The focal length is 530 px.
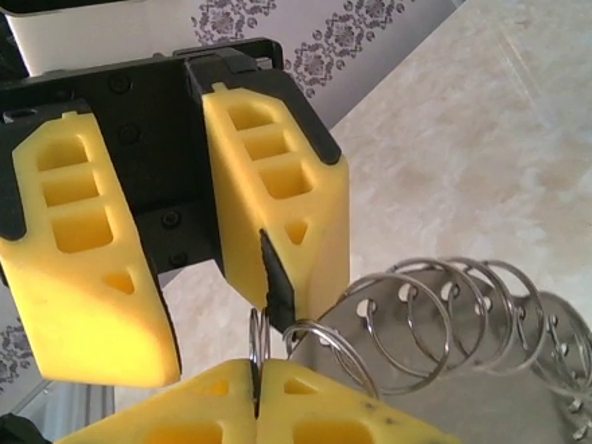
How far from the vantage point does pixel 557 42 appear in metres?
0.549

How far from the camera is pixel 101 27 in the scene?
13.8 cm

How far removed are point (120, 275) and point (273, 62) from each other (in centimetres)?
9.9

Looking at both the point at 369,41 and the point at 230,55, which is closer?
the point at 230,55

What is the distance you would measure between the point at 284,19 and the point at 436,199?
358 millimetres

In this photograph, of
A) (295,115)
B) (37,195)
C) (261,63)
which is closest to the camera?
(37,195)

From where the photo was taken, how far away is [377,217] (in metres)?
0.554

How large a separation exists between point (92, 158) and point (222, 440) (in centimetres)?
7.1

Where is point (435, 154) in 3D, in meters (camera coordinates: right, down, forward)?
(0.145, -0.072, 0.561)

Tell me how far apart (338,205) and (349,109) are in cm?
70.8

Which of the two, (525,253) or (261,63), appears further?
(525,253)

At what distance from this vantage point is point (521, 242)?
1.388 ft

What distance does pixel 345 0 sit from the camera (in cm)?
73.0

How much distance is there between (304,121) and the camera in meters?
0.128

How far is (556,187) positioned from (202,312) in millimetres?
412

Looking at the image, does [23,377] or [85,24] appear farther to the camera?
[23,377]

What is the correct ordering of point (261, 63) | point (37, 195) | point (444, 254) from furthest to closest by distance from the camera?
point (444, 254) > point (261, 63) > point (37, 195)

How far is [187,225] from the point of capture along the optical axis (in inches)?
6.60

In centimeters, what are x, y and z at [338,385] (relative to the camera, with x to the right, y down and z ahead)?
(0.6, 2.5, 8.2)

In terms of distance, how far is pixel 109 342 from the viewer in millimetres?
95

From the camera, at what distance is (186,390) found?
79mm

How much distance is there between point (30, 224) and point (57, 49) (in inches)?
2.45

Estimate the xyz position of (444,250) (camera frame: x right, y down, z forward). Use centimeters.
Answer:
(12.7, 2.4, 46.8)
